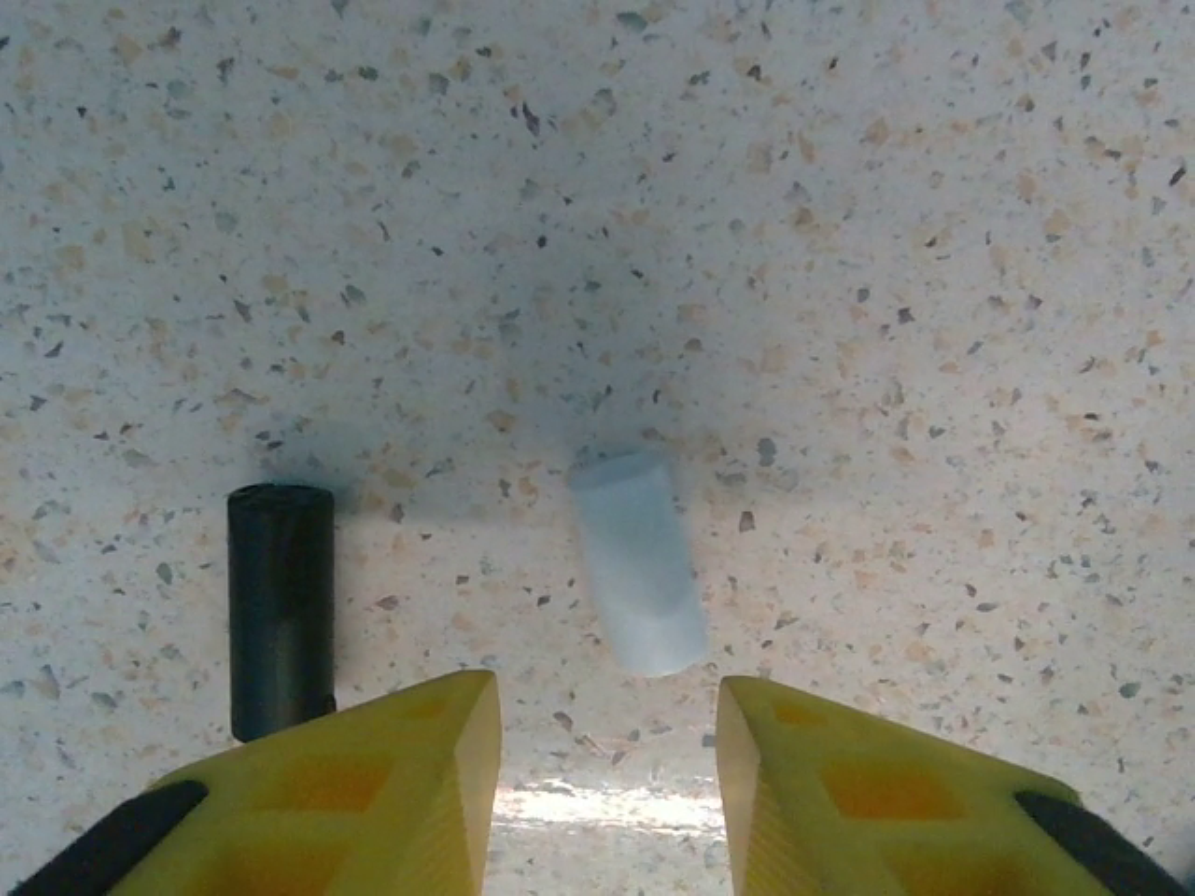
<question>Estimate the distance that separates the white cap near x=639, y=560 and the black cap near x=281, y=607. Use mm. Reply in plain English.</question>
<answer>The distance from the white cap near x=639, y=560 to the black cap near x=281, y=607 is 55 mm.</answer>
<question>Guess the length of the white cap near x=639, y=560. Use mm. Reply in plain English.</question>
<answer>The estimated length of the white cap near x=639, y=560 is 38 mm.</answer>
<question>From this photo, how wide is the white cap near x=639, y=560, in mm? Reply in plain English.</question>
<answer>The breadth of the white cap near x=639, y=560 is about 16 mm.</answer>
